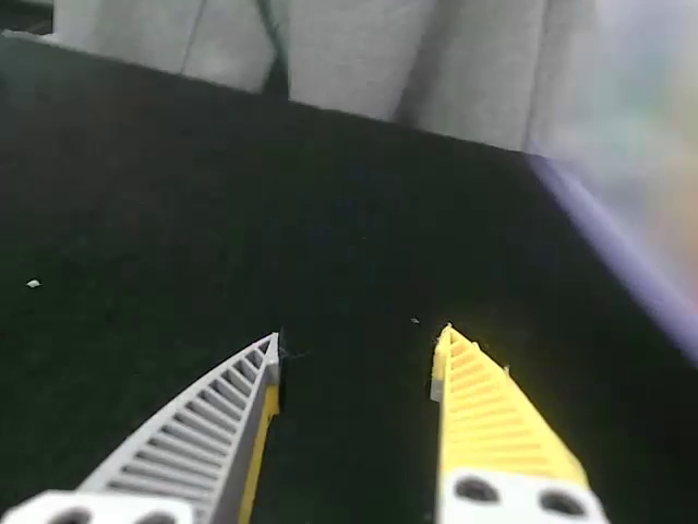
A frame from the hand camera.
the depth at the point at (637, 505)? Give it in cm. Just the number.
21.5
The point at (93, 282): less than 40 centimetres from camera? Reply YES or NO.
YES
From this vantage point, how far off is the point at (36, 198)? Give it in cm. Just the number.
30.2
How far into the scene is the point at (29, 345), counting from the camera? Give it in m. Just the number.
0.231
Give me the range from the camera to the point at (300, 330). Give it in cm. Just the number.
25.8
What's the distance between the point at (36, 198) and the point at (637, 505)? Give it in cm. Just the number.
35.6
